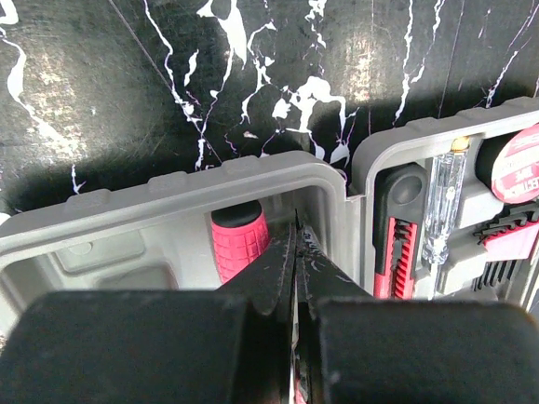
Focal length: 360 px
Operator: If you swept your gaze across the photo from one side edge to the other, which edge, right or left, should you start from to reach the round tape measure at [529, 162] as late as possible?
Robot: Left
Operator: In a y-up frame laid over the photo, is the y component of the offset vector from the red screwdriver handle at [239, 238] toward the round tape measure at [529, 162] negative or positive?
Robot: Positive
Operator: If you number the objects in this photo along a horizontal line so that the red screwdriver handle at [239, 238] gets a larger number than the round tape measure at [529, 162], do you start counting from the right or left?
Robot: Right
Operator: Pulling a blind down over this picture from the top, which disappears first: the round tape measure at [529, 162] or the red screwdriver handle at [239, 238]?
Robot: The round tape measure
